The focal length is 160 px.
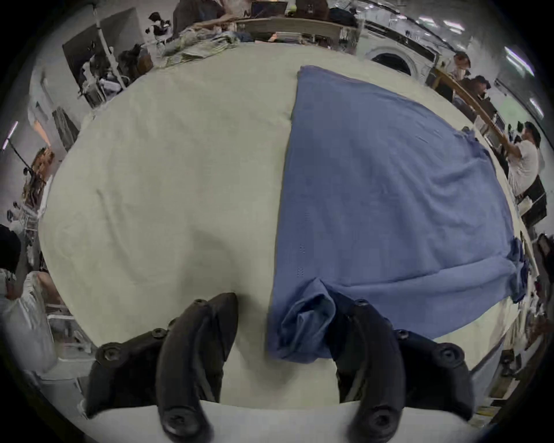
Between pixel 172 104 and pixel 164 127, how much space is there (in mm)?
72

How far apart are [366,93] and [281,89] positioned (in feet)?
0.510

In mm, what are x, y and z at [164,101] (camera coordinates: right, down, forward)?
(-198, -214, 192)

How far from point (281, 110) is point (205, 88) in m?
0.156

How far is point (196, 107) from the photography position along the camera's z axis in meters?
0.172

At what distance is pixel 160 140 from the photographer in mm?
150

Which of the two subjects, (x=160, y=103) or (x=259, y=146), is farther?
(x=160, y=103)

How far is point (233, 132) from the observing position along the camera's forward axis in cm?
14.8

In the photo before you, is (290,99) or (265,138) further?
(290,99)

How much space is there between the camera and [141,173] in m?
0.136

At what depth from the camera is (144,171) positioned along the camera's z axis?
13.6 centimetres

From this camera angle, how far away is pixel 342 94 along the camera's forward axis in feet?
0.629

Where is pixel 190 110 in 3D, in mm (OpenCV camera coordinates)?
(-118, -151, 170)

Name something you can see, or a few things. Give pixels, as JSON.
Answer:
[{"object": "shirt", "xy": [389, 194]}]

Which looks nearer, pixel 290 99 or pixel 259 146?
pixel 259 146

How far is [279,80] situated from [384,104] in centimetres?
18.3

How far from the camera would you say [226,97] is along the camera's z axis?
0.178 meters

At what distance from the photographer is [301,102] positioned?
0.175 metres
